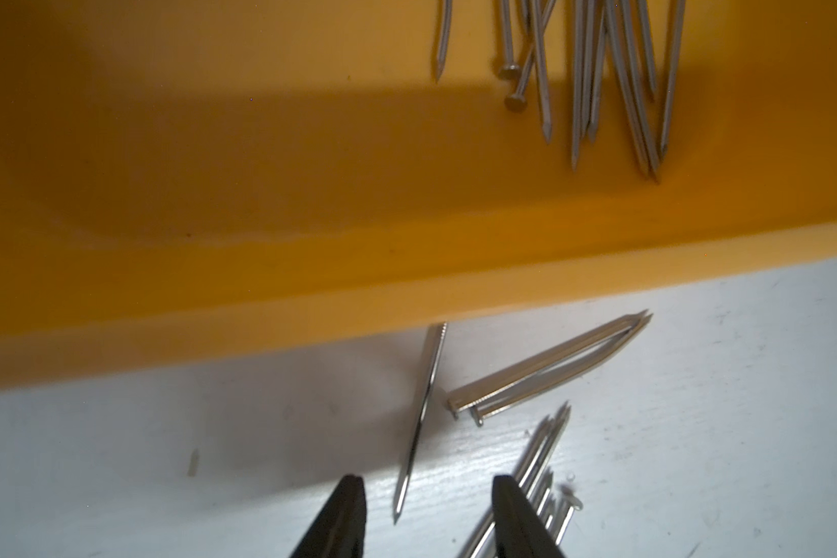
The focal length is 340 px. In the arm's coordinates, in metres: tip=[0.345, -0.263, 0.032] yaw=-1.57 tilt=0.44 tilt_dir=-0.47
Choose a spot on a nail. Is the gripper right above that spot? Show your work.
Nail: at (673, 59)
Spot straight below the gripper: (421, 452)
Gap right in the picture ~ 0.083 m
Gap up in the picture ~ 0.122 m
Picture right, in the arm's axes = (cos(yaw), sin(yaw)) = (cos(-1.57), sin(-1.57)) = (0.001, -1.000)
Picture up, in the arm's axes = (-sin(yaw), cos(yaw)) = (1.000, 0.001)
Move = gap right * picture right + gap up * picture up = 0.083 * (0.001, -1.000) + 0.122 * (1.000, 0.001) = (0.122, -0.083) m
New position = tip + move = (0.345, -0.263) + (0.122, -0.083) = (0.467, -0.346) m
Distance to move = sqrt(0.122**2 + (-0.083)**2) = 0.148 m
Lined up (within 0.02 m)? 0.148 >= 0.02, so no
